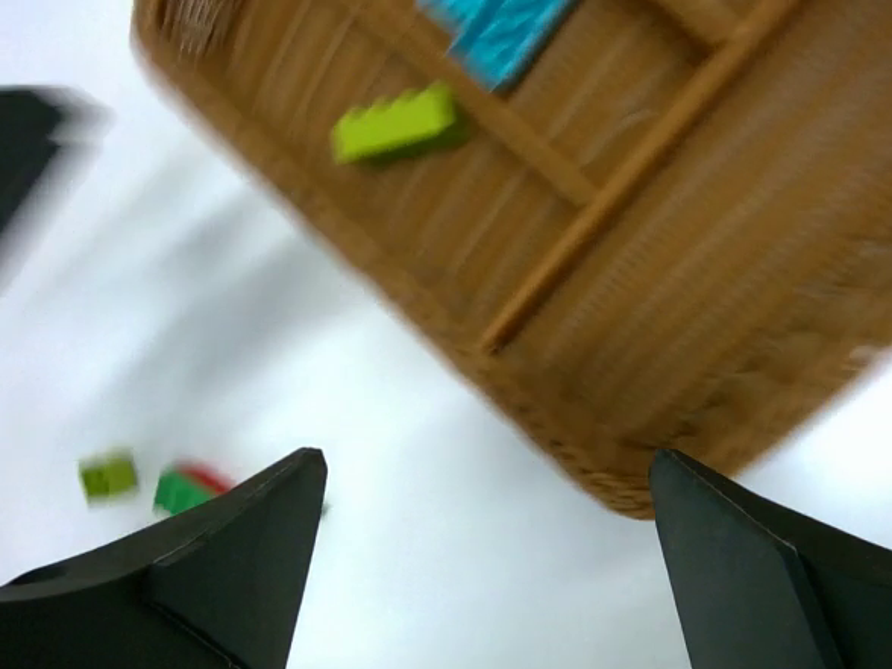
**Would moving the yellow-green lego @ [383, 129] a bit to the left, as the camera sees it, bring it sideways closer to the small green brick @ [109, 477]?
A: no
B: yes**
B

**If a sheet slid horizontally across the camera's lens and covered the yellow-green lego @ [383, 129] before the small green brick @ [109, 477], which side did it come in from, right or left?
A: left
B: right**
B

**If an editor dragged the two together until they overlapped, respecting occlusion by depth, which of the yellow-green lego @ [383, 129] or the small green brick @ [109, 477] would stay fully visible?
A: the yellow-green lego
B: the small green brick**
A

